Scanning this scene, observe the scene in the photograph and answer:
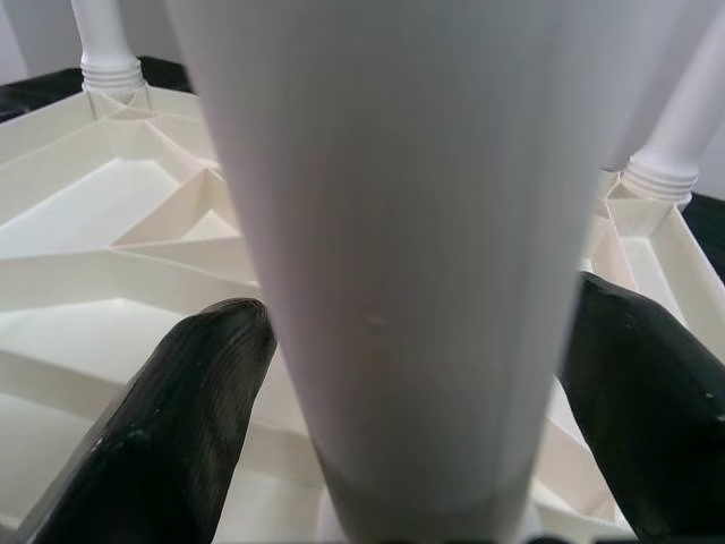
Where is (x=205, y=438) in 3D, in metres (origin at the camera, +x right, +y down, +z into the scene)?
(-0.022, 0.024, 0.063)

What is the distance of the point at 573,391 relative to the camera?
77mm

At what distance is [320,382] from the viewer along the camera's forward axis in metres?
0.068

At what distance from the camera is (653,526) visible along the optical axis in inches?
2.39

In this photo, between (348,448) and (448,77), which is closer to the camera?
(448,77)

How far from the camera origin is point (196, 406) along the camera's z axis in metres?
0.062

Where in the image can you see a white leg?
(384, 251)

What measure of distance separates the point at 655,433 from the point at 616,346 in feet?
0.044

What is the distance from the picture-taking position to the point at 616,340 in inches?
2.78

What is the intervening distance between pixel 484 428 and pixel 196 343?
0.145 ft

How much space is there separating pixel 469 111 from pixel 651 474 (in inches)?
2.15

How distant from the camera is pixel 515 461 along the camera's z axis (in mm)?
73

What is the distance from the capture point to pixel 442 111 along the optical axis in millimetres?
46

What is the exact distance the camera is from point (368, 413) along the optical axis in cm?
6.3

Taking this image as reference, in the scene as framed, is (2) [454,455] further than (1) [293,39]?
Yes

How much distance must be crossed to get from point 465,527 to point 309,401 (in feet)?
0.101

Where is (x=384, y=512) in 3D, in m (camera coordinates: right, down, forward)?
(0.003, 0.038, 0.070)

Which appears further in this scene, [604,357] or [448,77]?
[604,357]
